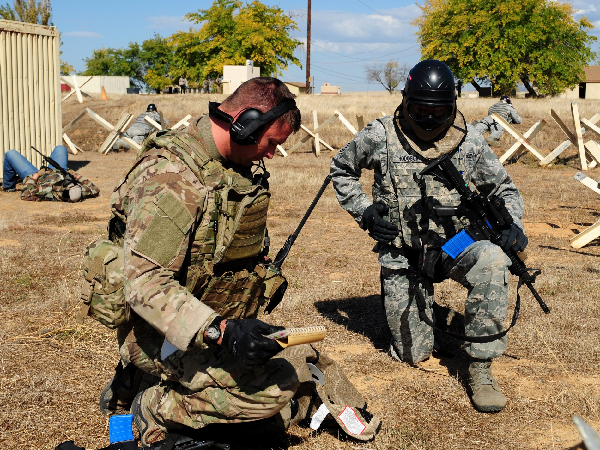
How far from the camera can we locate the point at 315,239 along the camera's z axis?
823 cm

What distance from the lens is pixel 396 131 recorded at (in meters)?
4.36

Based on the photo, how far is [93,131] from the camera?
20.3 meters

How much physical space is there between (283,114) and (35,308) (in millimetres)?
3490

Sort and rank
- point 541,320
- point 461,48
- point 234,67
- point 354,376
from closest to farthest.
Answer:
1. point 354,376
2. point 541,320
3. point 234,67
4. point 461,48

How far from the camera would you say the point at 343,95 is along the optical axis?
169ft

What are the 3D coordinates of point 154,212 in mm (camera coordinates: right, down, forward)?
(-627, -54, 2510)

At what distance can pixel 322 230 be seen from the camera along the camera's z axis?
8803 mm

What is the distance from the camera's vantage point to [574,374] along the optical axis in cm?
402

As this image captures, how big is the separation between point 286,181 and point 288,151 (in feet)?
14.9

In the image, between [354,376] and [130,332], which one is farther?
[354,376]

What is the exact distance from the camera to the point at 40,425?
338cm

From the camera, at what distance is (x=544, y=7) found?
135 ft

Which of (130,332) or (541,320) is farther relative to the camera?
(541,320)

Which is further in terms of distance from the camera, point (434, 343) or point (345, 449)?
point (434, 343)

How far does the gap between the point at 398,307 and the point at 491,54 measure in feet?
132

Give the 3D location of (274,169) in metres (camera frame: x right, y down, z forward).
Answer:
(-0.64, -1.39, 14.66)

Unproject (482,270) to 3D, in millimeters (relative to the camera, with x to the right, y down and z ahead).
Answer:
(1206, 302, 3851)

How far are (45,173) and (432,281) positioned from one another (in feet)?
30.2

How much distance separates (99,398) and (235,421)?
1.34 meters

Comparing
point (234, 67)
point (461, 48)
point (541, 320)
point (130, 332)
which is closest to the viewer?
point (130, 332)

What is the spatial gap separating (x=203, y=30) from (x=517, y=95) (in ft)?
80.8

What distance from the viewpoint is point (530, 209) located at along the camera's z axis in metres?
10.1
